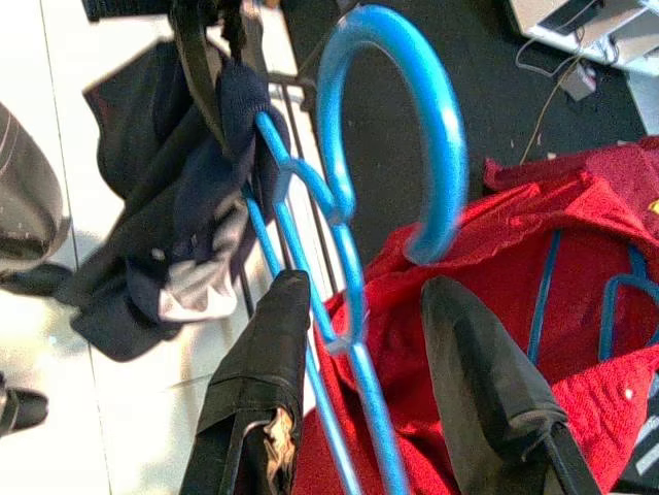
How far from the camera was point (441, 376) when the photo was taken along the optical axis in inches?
3.27

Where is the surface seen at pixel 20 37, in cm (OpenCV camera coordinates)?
(-67.4, -44.3, 90.3)

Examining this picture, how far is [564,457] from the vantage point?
2.31 inches

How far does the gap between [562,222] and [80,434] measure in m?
0.841

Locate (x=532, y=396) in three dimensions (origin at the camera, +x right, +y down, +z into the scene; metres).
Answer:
(0.031, 0.024, 0.065)

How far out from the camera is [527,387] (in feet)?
0.217

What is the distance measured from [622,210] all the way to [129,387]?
0.841m

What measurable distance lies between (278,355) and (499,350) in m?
0.038

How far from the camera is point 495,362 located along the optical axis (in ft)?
0.230

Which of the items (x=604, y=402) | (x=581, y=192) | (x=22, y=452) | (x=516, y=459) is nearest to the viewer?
(x=516, y=459)

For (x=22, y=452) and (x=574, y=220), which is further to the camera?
(x=22, y=452)

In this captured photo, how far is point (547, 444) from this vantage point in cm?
6.0

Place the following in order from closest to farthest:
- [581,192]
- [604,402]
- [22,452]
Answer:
[604,402]
[581,192]
[22,452]

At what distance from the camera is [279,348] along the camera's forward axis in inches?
2.89

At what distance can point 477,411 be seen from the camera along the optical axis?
2.66 inches

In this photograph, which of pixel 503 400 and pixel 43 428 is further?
pixel 43 428

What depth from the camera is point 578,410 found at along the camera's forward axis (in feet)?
0.834

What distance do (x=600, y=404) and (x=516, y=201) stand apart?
0.214 meters

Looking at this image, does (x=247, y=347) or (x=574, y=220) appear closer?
(x=247, y=347)

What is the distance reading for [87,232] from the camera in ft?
2.778

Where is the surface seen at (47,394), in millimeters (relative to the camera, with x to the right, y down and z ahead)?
(-505, 271, 740)

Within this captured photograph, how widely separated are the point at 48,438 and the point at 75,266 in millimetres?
309

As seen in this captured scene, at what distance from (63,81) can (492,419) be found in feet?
3.668
